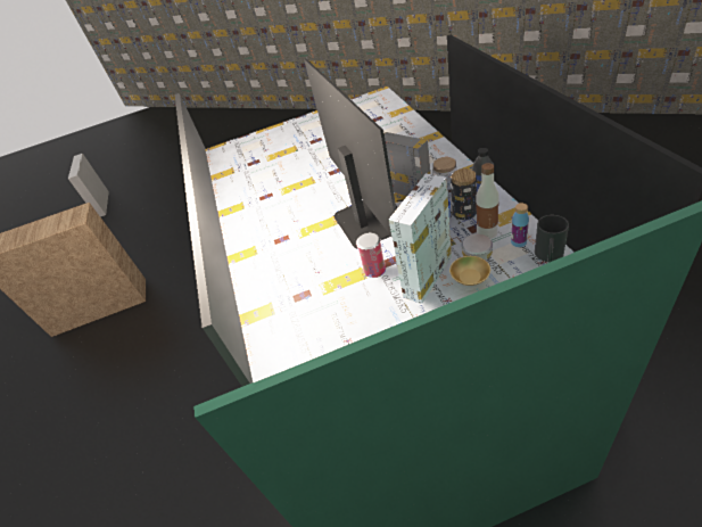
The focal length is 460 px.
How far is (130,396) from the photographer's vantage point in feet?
7.55

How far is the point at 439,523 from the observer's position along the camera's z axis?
1393 mm

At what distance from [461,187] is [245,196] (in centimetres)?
84.8

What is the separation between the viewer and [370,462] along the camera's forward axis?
0.99m

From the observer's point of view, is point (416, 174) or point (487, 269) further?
point (416, 174)

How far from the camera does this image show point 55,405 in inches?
92.72

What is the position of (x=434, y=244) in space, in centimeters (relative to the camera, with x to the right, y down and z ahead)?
(21.4, -5.1, 118.2)

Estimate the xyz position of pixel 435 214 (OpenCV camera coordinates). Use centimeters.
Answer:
(20.8, -12.2, 113.6)

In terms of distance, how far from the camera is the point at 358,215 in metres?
1.44

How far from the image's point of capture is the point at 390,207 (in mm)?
1159

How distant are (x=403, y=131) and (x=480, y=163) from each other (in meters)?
0.58

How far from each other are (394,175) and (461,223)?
287 millimetres

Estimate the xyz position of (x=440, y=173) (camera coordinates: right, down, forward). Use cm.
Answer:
(28.6, -28.7, 146.1)

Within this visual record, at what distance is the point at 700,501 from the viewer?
60.46 inches

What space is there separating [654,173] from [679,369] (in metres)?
0.99

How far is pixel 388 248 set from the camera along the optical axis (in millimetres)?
1402

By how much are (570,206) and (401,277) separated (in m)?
0.93

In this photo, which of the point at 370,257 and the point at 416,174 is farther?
the point at 416,174

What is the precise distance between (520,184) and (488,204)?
0.88m

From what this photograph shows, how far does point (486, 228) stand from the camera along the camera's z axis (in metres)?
1.32

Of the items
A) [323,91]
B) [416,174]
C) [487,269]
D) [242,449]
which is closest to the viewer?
[242,449]

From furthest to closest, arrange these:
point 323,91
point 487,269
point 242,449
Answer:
point 323,91, point 487,269, point 242,449

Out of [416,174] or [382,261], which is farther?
[416,174]
